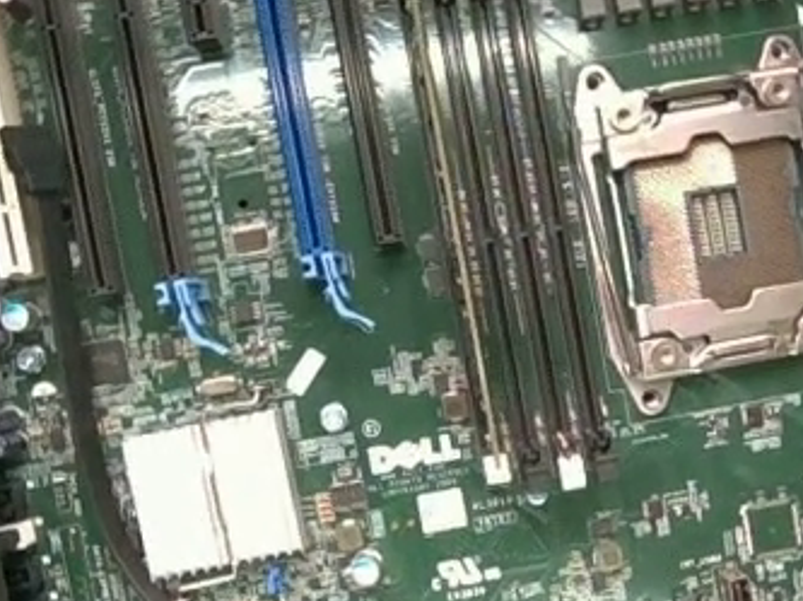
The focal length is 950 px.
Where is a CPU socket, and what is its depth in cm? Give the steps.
Position in the image: (712, 206)
Endpoints: (689, 84), (741, 364)
Size in the image = sqrt((741 - 689)^2 + (364 - 84)^2) = 285 px
Actual size: about 8.3 cm
Distance = focal length * actual size / size in the image = 950 * 8.3 / 285 = 27.7 cm
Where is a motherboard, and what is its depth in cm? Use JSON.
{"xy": [524, 283], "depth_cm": 27.5}
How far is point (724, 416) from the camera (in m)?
0.28
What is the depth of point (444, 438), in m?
0.28
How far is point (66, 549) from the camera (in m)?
0.28
